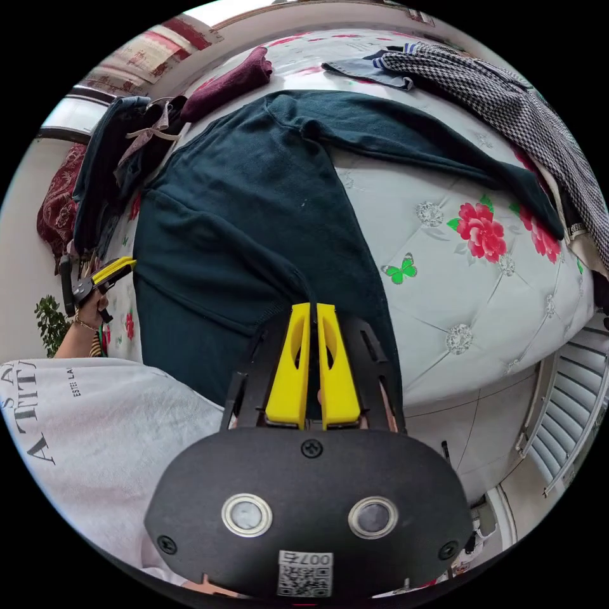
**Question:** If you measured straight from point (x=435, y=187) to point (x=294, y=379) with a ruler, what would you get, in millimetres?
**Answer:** 263 millimetres.

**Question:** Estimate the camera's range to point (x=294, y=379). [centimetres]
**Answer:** 7.2 centimetres.

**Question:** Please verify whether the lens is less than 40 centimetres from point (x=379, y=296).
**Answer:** Yep.

